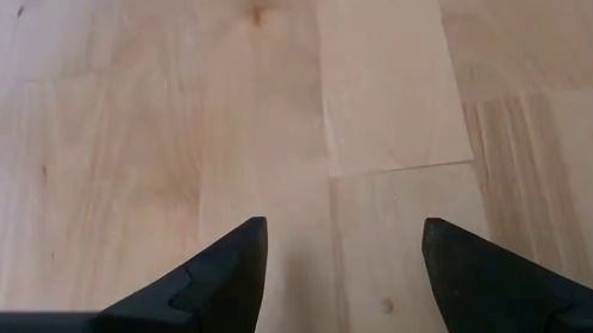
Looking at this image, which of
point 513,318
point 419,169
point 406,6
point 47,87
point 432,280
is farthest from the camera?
point 47,87

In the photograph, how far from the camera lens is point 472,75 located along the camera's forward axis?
0.428ft

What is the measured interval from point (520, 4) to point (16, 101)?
212 millimetres

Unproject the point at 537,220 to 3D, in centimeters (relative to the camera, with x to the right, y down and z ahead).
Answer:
(7.0, 1.6, 10.9)

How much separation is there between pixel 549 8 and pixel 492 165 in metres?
0.06

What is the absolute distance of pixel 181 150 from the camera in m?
0.15

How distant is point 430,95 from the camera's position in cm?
13.1

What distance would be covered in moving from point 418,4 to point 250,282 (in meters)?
0.12

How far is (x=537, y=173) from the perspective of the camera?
11.4cm

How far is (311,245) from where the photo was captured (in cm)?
12.2

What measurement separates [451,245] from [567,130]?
0.211ft

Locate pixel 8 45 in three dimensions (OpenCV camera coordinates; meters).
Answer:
(-0.140, -0.059, 0.191)

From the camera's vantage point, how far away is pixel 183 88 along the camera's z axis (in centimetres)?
15.7

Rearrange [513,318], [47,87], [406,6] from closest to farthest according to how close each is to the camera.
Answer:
[513,318] < [406,6] < [47,87]

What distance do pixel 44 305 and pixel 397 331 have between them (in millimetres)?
120

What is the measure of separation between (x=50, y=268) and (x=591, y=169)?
0.18 metres

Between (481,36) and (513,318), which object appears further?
(481,36)

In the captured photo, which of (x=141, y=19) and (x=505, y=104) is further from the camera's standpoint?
(x=141, y=19)

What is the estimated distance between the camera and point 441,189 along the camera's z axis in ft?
0.39

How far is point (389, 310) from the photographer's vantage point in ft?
0.36

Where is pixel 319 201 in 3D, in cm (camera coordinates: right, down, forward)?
(0.8, 1.2, 12.6)

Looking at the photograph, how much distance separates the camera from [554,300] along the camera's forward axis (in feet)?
0.20
